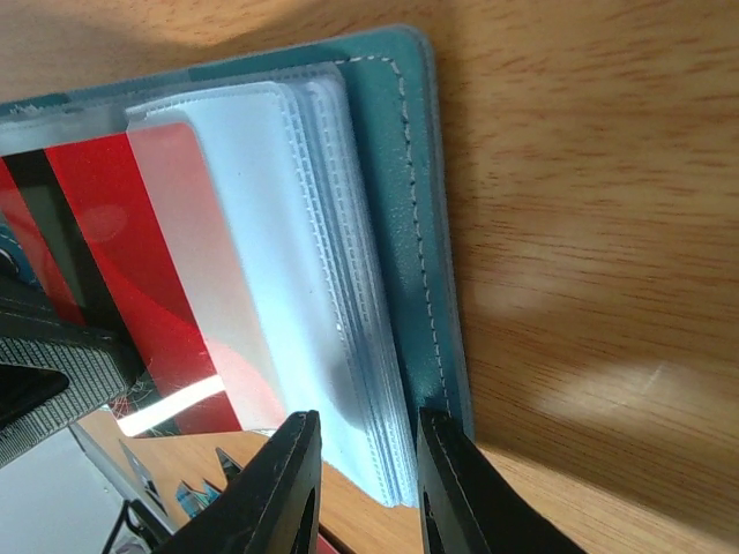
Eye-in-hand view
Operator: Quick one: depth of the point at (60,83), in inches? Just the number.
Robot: 5.7
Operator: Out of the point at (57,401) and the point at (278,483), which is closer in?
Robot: point at (278,483)
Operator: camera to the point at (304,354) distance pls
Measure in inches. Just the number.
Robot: 3.8
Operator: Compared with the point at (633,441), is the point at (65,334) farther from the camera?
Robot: Yes.
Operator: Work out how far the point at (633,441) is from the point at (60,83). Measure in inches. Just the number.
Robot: 7.1
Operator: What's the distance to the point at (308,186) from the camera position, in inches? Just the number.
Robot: 2.9
